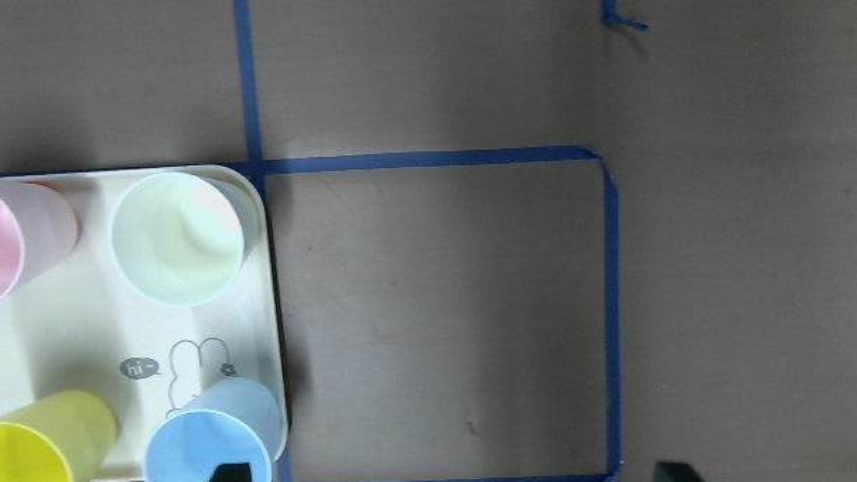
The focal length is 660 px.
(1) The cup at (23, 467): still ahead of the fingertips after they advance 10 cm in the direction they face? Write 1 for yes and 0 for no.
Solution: 1
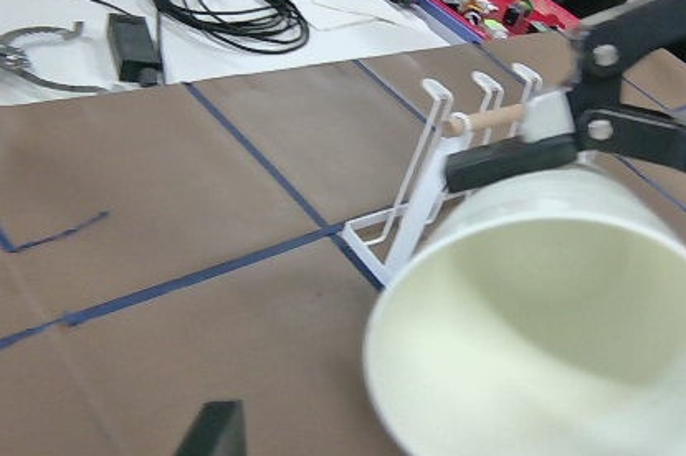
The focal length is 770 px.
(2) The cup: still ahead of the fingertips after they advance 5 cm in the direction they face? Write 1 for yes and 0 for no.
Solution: 1
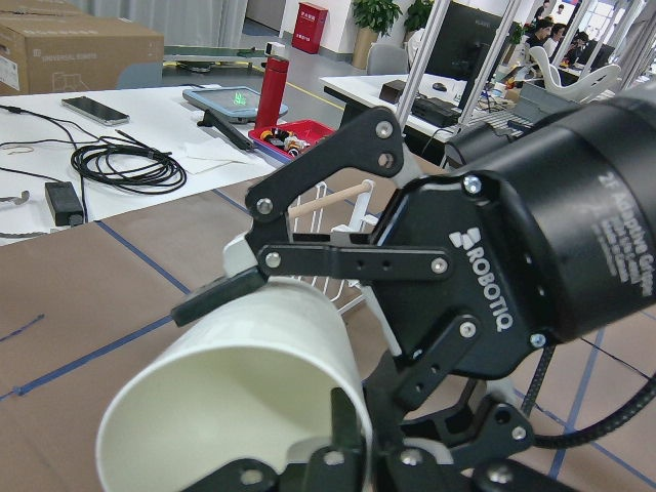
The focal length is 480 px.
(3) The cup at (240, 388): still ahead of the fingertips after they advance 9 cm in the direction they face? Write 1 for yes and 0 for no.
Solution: 0
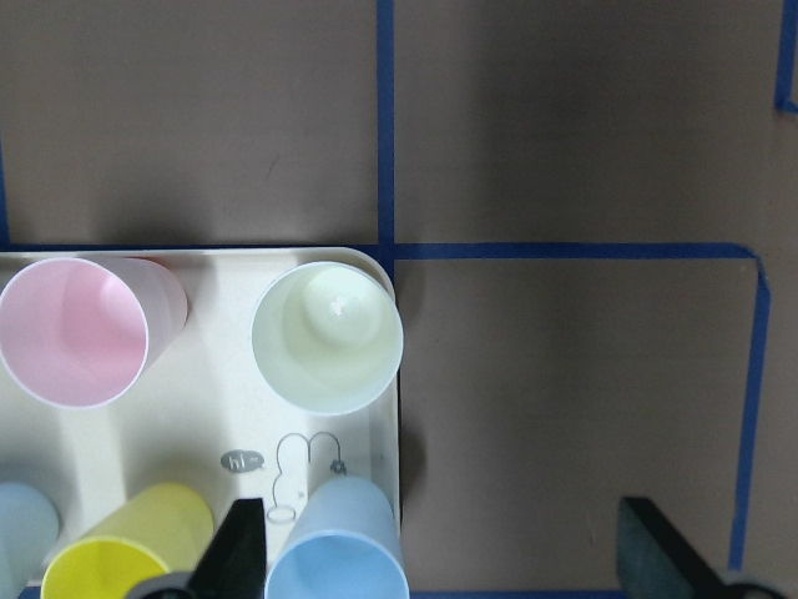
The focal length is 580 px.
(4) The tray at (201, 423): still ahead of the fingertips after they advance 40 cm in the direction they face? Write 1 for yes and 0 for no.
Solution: 0
